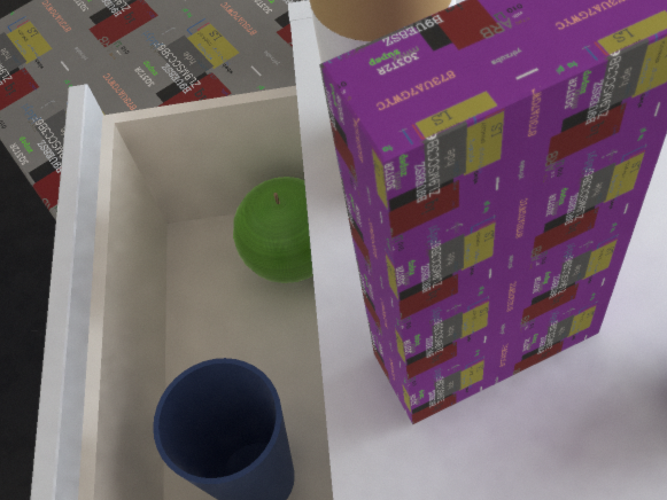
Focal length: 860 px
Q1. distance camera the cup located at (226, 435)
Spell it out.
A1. Fifty-three centimetres

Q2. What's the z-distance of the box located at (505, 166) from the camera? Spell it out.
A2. Twenty-four centimetres

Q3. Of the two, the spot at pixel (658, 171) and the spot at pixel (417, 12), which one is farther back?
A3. The spot at pixel (658, 171)

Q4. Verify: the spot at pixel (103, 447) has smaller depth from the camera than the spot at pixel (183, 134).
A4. Yes

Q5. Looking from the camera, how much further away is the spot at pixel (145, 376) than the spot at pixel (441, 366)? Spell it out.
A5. Twenty centimetres

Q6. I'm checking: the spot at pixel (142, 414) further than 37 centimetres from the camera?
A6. Yes

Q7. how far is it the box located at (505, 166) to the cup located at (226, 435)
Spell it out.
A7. Thirty-four centimetres

